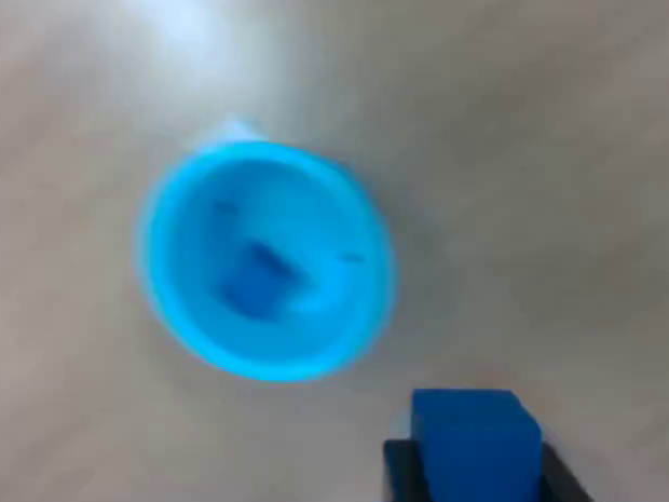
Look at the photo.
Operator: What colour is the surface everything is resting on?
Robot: Greyish brown
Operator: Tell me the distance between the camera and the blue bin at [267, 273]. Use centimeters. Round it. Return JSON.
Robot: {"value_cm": 33}
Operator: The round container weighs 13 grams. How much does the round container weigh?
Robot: 13 grams
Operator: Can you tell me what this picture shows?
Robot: A blurry view from above of a light blue round container with a dark blue block inside it, on a greyish-brown surface, with another blue block held in dark gripper jaws at the bottom edge.
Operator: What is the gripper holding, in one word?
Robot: Cube
